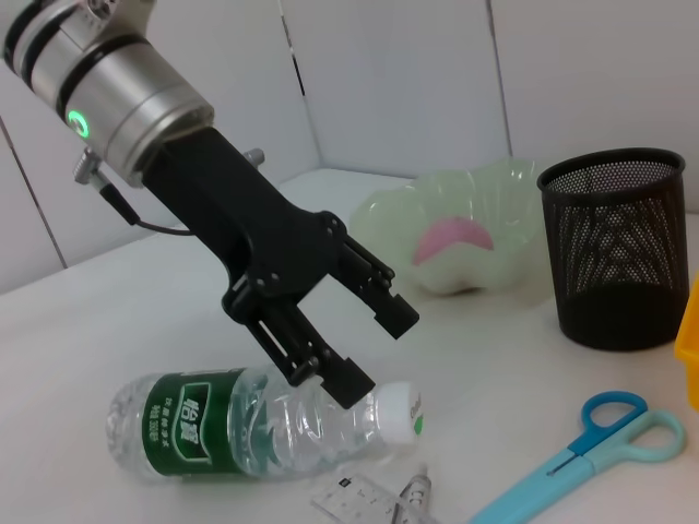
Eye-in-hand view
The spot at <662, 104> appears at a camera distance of 0.55 m.
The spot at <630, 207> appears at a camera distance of 0.37 m.
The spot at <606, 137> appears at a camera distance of 0.61 m.
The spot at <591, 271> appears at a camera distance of 0.39 m.
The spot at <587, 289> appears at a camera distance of 0.40 m.
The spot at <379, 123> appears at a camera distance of 0.88 m.
